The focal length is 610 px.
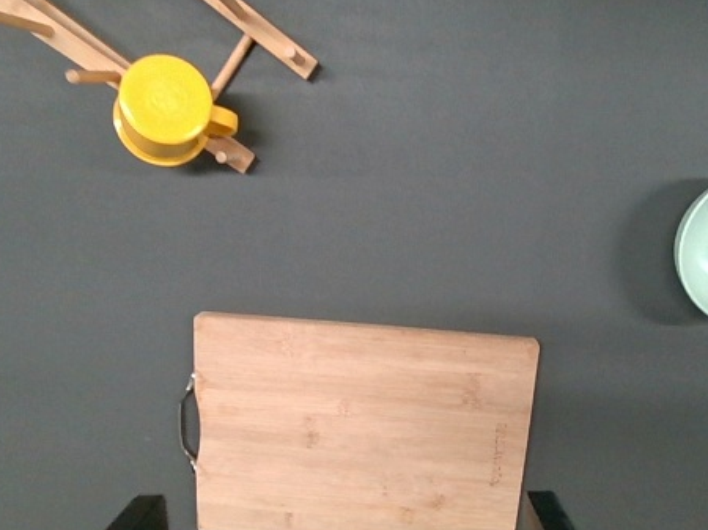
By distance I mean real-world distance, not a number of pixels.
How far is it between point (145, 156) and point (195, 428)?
277mm

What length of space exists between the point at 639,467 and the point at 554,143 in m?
0.330

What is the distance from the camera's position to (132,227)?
1.957 feet

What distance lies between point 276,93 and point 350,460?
1.169 ft

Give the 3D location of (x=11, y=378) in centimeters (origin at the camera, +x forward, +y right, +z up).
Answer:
(63.8, -35.2, -11.8)

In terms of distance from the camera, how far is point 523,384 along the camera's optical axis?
0.566 meters

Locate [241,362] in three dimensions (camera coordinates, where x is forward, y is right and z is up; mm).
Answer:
(596, -109, -96)

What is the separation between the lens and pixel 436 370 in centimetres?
57.4

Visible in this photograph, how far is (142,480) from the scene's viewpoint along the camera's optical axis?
64.2 cm

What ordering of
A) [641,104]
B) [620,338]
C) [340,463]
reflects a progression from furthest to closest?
[340,463] → [620,338] → [641,104]

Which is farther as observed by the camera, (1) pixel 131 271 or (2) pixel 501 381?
(1) pixel 131 271

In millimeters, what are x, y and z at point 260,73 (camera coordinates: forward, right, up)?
(559, -83, 170)

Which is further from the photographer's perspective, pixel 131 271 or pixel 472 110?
pixel 131 271

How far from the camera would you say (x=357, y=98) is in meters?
0.553

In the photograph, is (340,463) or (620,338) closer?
(620,338)

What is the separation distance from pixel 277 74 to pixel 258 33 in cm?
4.0

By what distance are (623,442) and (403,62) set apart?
41.8cm

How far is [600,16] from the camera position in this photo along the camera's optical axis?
1.700 ft

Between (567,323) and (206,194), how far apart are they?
1.181 feet

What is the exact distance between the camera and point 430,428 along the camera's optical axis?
58.4 cm

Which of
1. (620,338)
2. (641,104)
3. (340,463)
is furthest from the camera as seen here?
(340,463)

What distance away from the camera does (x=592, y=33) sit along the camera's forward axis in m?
0.521

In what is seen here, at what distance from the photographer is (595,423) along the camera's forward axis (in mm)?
577
